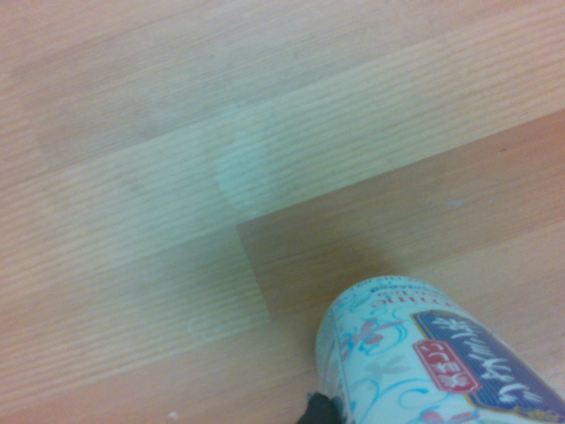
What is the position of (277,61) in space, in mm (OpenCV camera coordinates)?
(-2, -58, 204)

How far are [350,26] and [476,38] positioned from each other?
0.049 metres

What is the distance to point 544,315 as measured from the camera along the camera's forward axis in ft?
0.715

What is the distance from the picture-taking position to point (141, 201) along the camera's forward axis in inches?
8.11

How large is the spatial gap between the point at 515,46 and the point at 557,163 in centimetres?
4.9

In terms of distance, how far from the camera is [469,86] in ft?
0.684

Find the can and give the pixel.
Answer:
[423, 354]

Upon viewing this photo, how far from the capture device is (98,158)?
0.668ft

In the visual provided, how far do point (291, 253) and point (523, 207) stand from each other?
0.094 m

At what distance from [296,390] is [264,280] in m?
0.046

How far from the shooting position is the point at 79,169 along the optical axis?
0.204m

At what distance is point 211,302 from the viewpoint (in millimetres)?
210

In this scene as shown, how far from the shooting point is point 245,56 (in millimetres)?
203

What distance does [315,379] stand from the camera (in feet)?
0.697

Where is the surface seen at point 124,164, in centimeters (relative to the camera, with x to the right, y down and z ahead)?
(-6.0, -1.8, 20.4)
